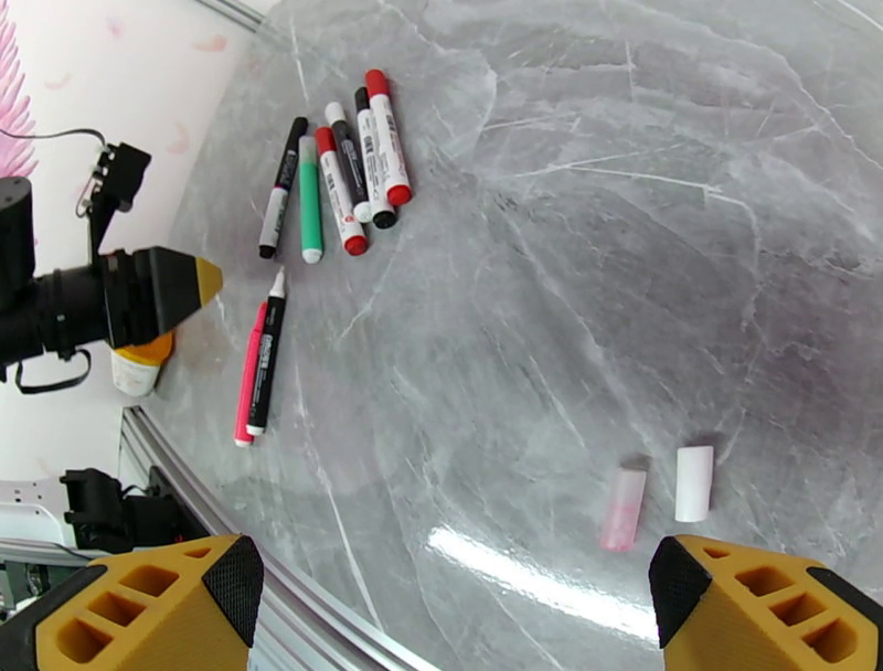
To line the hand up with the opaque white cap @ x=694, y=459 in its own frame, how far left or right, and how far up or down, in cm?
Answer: You'd move 9.6 centimeters to the right and 3.6 centimeters down.
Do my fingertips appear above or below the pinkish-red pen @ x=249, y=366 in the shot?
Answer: In the shot, the fingertips are below the pinkish-red pen @ x=249, y=366.
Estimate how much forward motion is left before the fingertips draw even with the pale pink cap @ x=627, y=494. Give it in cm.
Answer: About 7.4 centimeters.
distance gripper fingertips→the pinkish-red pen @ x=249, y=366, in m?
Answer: Around 0.321 meters, I'd say.
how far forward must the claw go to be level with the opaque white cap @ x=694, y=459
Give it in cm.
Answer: About 6.8 centimeters.
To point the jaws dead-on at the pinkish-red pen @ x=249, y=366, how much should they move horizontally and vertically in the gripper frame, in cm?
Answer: The sideways and vertical offset from the gripper's axis to the pinkish-red pen @ x=249, y=366 is 17.1 centimeters to the left and 10.2 centimeters down.
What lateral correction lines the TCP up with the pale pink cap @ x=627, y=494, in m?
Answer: Looks like 0.072 meters to the right.
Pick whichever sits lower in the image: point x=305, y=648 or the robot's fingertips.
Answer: In the image, point x=305, y=648 appears lower than the robot's fingertips.
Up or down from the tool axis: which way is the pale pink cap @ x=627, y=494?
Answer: For pointing at the pale pink cap @ x=627, y=494, the required vertical shift in the gripper's frame is down.
